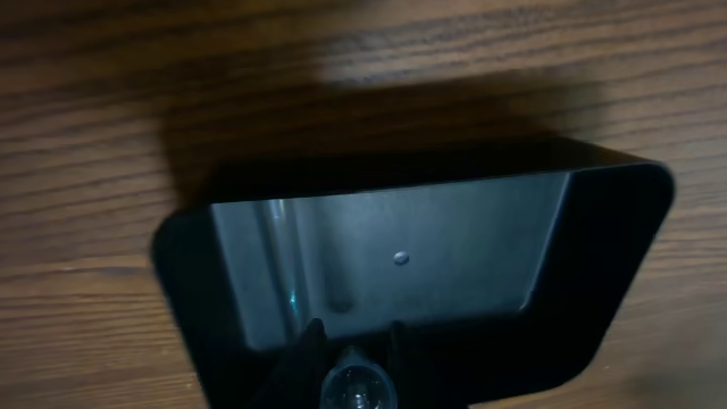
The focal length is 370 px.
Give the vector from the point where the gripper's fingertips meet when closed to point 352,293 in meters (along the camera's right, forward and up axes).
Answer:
(-0.002, 0.091, -0.009)

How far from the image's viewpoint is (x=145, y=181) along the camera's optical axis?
14.2 centimetres

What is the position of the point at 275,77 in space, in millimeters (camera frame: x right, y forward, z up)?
(-29, 131, 45)

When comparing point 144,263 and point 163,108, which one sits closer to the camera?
point 163,108

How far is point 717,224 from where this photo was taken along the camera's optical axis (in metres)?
0.220

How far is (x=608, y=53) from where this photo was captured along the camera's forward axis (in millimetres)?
151

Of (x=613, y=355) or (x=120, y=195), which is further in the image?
(x=613, y=355)

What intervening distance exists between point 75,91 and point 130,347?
12.7 centimetres

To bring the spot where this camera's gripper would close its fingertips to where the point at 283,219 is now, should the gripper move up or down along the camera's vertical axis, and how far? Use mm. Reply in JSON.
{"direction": "up", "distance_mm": 30}

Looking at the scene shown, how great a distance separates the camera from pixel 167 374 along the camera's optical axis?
19.8cm

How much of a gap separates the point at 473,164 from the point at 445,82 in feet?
0.113

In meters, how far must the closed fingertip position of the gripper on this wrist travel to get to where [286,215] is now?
0.075

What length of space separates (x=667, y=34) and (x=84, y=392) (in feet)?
1.069

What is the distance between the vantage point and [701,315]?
0.884ft

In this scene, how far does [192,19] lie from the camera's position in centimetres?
11.8

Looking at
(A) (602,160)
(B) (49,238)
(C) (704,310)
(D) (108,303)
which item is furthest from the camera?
(C) (704,310)

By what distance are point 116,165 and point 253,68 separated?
2.51 inches

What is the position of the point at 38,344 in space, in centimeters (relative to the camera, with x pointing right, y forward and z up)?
(-15.1, 17.2, -6.6)

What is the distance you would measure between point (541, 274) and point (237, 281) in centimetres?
16.0

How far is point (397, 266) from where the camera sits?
0.183 meters

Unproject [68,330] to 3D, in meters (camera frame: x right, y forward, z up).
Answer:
(-0.136, 0.171, -0.059)

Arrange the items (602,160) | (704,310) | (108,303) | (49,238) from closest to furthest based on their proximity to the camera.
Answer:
(602,160)
(49,238)
(108,303)
(704,310)

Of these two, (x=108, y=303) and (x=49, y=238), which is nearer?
(x=49, y=238)

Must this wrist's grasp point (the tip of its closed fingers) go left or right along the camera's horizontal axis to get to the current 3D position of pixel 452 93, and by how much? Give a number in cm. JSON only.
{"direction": "right", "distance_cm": 3.8}

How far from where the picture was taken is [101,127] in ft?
0.425

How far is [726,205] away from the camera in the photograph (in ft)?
0.695

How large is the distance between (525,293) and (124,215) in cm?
20.6
